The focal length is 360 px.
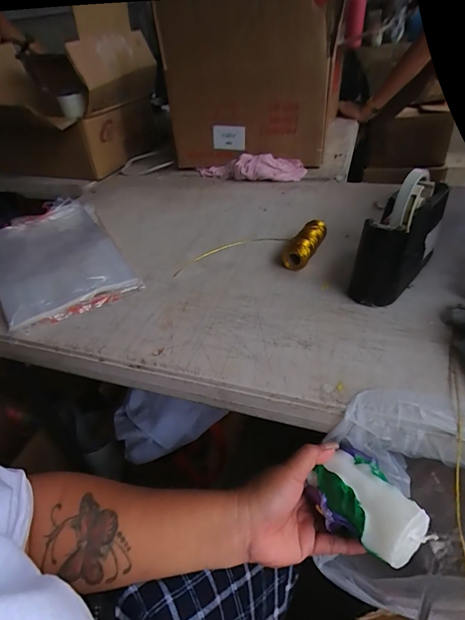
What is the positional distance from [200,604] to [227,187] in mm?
735

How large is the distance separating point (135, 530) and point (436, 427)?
0.277 meters

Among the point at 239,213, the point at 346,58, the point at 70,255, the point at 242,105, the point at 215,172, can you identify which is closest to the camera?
the point at 70,255

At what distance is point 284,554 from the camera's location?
0.304 meters

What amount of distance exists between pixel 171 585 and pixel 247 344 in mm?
255

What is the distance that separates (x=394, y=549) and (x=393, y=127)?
5.222 feet

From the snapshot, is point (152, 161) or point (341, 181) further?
point (152, 161)

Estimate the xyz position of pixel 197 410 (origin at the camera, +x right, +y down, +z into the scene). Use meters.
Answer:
(-0.071, 0.201, 0.711)

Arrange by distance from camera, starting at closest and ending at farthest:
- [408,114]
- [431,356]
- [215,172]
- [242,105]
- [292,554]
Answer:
1. [292,554]
2. [431,356]
3. [242,105]
4. [215,172]
5. [408,114]

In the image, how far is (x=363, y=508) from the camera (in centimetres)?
29.9

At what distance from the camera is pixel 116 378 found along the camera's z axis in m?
0.436

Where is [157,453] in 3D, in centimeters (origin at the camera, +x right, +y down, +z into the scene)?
(-15.2, 29.2, 72.4)

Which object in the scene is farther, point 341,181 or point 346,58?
point 346,58

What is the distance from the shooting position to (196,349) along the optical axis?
1.365 feet

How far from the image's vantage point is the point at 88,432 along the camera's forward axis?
885mm

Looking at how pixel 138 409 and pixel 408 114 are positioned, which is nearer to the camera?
pixel 138 409

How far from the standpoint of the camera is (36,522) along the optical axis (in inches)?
11.52

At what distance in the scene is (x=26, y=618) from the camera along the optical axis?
0.540ft

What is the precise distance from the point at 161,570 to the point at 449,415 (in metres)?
0.285

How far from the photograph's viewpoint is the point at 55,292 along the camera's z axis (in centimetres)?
49.2

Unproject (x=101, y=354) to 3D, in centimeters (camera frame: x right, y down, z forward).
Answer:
(-15.7, 5.3, 42.6)

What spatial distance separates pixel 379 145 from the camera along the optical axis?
4.763 feet

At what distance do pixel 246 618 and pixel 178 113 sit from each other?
895 millimetres
